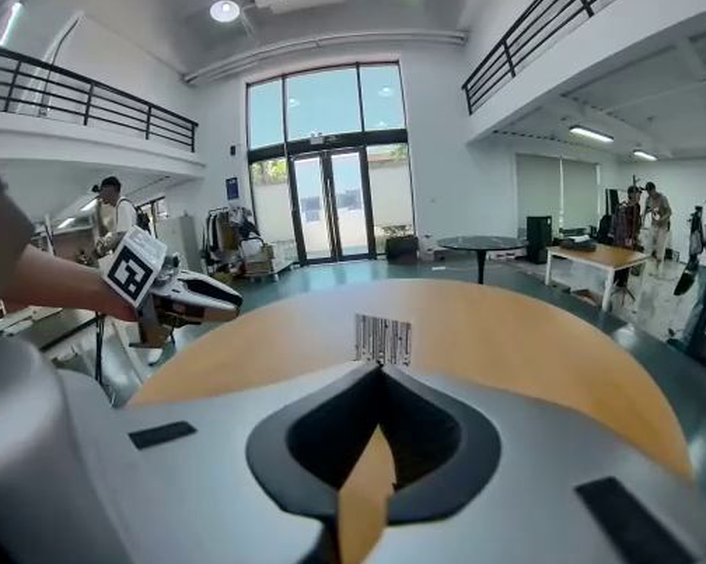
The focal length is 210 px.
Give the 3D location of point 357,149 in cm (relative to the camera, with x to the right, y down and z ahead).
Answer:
(3.5, -251.2, 357.6)

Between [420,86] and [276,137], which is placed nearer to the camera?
[420,86]

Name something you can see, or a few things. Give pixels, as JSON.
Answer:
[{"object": "card", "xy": [383, 340]}]

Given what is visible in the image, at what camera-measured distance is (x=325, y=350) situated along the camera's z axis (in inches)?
16.58

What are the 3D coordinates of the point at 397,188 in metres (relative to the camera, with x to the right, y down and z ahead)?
(0.815, -1.798, 3.743)

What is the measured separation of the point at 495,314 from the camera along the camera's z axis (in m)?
0.415

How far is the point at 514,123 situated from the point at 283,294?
4.610 metres

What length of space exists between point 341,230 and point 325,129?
2.012 m

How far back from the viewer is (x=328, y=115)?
3.407 metres

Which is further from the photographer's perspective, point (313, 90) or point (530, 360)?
point (313, 90)

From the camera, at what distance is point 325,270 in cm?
382.2

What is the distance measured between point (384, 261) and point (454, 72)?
404.9 cm

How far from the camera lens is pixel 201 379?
35.8 centimetres

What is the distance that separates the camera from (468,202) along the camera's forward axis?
345.6 centimetres

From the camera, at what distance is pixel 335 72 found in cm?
309.2

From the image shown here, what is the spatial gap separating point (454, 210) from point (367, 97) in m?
2.802

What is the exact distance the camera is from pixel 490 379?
261 mm

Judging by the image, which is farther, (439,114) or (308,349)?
(439,114)
